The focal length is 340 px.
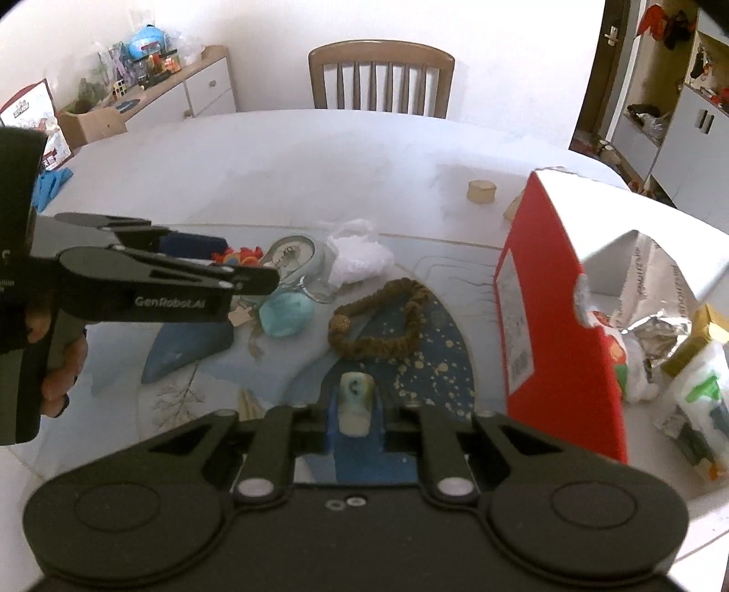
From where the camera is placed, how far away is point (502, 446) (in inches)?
2.76

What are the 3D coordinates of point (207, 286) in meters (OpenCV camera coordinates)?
(-0.069, -0.012, 0.145)

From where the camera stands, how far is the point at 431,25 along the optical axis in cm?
77.4

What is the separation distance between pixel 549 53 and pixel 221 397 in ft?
4.260

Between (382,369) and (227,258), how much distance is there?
5.40 inches

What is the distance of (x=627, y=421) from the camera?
188 mm

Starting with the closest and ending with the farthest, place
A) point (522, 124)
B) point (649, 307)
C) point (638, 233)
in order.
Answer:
point (649, 307) < point (638, 233) < point (522, 124)

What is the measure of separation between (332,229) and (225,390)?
0.173 m

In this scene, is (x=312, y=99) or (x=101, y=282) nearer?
(x=101, y=282)

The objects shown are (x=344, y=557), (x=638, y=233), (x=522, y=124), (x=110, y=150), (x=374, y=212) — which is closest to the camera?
(x=344, y=557)

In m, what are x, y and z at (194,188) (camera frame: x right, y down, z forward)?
(-0.203, -0.153, 0.367)

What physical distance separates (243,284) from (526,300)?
0.570ft

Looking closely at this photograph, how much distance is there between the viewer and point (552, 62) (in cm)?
77.3

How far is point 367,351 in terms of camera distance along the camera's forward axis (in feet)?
0.739

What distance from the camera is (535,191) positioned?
18.2cm

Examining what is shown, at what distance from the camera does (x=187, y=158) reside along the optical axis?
416 mm

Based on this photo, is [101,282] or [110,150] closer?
[101,282]

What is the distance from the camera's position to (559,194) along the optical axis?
7.60 inches

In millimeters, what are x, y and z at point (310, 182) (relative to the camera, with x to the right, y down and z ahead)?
(-53, -144, 357)

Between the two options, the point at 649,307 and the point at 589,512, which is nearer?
the point at 589,512

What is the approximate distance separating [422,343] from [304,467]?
118 millimetres

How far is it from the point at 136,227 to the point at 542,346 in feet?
0.878

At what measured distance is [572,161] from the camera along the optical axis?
0.408 m
